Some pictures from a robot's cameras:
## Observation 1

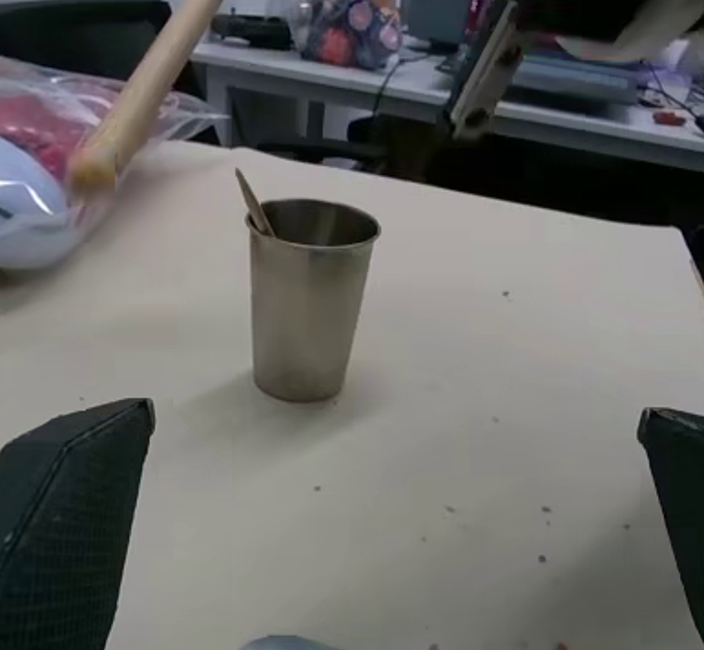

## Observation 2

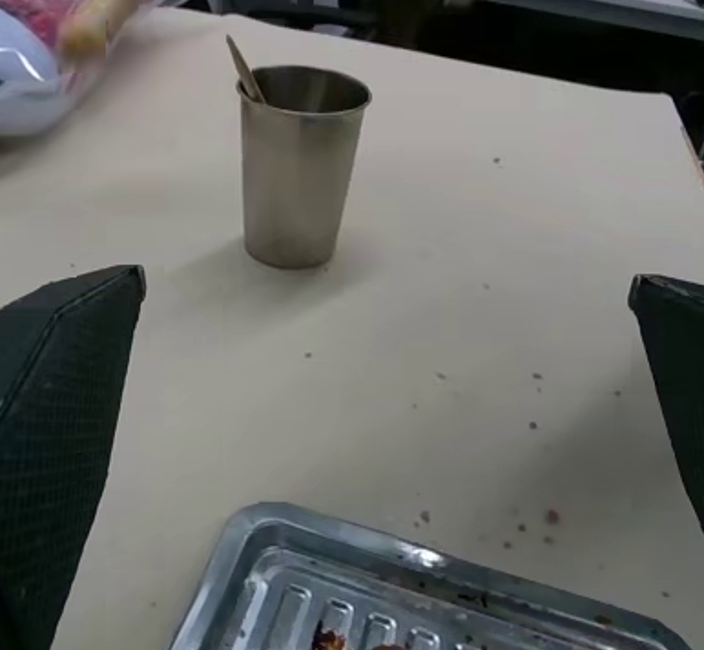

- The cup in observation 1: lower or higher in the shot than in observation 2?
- lower
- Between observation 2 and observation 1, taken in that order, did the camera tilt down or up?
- up
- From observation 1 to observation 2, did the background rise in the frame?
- yes
